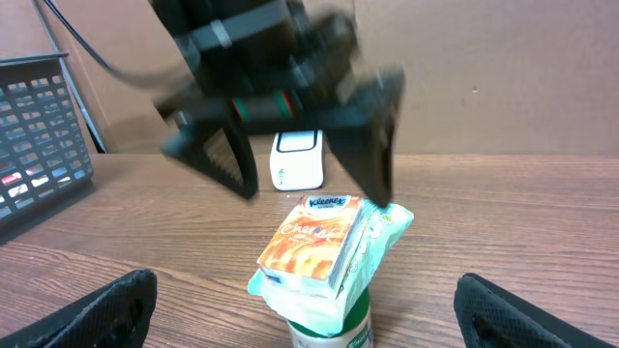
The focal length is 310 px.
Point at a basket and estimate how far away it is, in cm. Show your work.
Position in the image: (45, 167)
Edge pixels: (46, 59), (46, 205)
Apparent size = 205 - 59 = 146 px
Actual size ≈ 26.7 cm
Depth = focal length × actual size / apparent size = 310 × 26.7 / 146 = 56.7 cm
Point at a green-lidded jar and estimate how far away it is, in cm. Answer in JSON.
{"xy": [353, 333], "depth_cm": 21.5}
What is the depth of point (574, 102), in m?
0.48
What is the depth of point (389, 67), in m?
0.56
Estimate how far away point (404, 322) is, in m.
0.28
